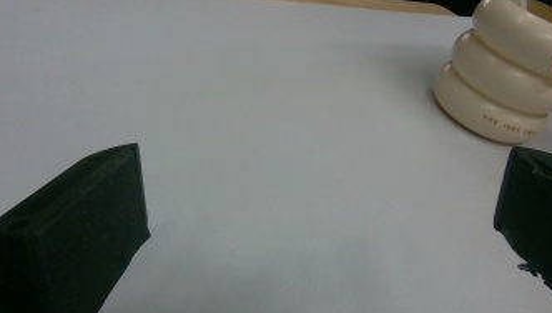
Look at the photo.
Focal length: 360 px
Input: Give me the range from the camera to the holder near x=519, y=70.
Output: 10.4 in
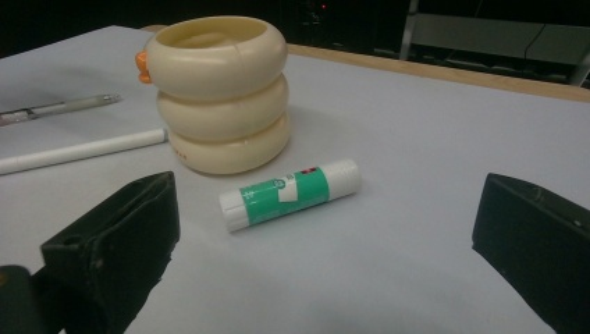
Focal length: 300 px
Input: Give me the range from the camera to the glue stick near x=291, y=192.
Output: 7.7 in
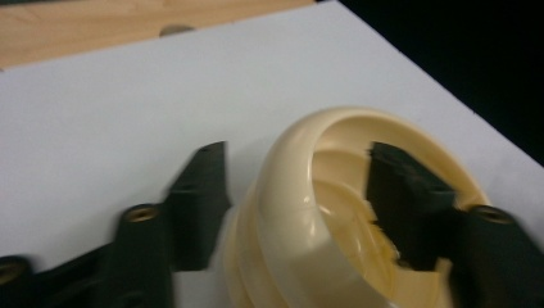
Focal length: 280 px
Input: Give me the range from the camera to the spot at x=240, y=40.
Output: 11.3 in
